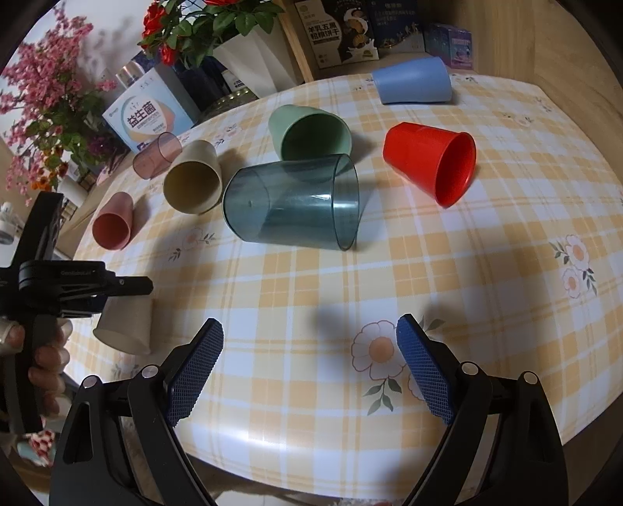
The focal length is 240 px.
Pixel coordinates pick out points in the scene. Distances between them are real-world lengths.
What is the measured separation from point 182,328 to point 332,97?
0.397 metres

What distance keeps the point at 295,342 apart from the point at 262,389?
0.043m

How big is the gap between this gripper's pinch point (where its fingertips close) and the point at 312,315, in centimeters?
4.2

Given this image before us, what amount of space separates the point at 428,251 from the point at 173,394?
17.9 cm

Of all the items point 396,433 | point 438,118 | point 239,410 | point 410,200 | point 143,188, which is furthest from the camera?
point 143,188

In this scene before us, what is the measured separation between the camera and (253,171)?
174mm

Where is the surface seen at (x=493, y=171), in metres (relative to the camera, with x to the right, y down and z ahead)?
(0.189, -0.088, 0.179)

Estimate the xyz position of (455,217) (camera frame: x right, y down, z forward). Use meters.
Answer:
(0.123, -0.034, 0.171)

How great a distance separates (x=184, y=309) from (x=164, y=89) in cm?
61.0

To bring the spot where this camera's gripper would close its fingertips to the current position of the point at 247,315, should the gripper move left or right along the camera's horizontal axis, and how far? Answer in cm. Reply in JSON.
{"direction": "left", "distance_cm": 4.9}

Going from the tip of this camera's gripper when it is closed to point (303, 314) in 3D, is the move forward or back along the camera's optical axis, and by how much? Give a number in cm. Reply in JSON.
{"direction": "forward", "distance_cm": 4.4}

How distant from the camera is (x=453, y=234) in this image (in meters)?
0.165

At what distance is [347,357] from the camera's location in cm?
14.8

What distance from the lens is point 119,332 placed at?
0.526 feet

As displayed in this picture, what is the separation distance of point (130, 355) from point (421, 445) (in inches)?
11.48

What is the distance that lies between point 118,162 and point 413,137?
1.188 m

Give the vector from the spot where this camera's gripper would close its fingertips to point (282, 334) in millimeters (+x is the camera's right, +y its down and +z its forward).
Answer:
(-19, 19, 40)

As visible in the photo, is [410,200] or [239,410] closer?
[239,410]

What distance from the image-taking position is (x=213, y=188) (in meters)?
0.279

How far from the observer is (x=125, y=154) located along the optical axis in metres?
0.801

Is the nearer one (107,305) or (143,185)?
(107,305)

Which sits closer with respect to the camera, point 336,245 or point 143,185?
point 336,245

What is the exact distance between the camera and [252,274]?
0.204 metres

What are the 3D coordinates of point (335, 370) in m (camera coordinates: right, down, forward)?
(0.019, 0.074, 0.146)

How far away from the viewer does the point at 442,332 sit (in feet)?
0.444

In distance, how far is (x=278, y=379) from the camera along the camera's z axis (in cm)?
15.3

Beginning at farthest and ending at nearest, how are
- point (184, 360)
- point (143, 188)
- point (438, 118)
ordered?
point (143, 188)
point (438, 118)
point (184, 360)
